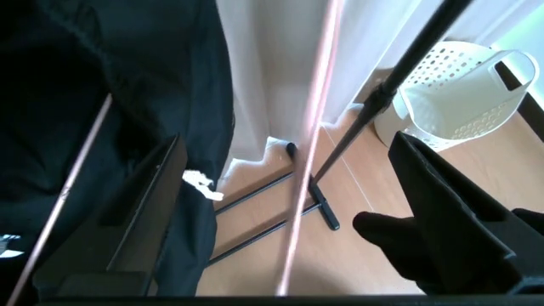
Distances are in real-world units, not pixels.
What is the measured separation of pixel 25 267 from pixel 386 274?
1154mm

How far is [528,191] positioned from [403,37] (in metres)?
0.920

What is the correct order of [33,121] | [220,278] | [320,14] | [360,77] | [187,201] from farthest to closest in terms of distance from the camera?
1. [220,278]
2. [360,77]
3. [320,14]
4. [187,201]
5. [33,121]

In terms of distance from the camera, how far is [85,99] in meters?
0.204

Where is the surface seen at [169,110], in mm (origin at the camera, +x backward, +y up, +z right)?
(-245, 37, -86)

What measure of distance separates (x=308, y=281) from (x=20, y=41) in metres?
1.105

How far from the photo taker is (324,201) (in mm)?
1125

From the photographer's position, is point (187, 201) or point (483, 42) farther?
point (483, 42)

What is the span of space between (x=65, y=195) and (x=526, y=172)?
1592mm

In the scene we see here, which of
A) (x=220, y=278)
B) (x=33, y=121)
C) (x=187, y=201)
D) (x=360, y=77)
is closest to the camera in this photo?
(x=33, y=121)

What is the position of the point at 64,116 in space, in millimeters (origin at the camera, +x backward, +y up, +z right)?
(-193, 25, -142)

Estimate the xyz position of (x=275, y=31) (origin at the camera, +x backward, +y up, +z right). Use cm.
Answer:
(-56.1, 24.4, 1.6)

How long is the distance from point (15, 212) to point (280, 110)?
788 mm

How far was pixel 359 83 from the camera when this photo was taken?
2.934 ft

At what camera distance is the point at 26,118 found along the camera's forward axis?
0.174m

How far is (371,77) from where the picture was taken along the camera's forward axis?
1.033 metres

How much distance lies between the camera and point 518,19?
1.061 meters

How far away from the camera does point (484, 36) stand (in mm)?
1057

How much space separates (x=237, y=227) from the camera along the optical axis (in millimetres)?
1130

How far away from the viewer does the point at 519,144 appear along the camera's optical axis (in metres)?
1.211

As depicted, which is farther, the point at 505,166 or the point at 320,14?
the point at 505,166

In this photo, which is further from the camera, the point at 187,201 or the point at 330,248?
the point at 330,248

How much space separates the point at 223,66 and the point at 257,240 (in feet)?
2.930
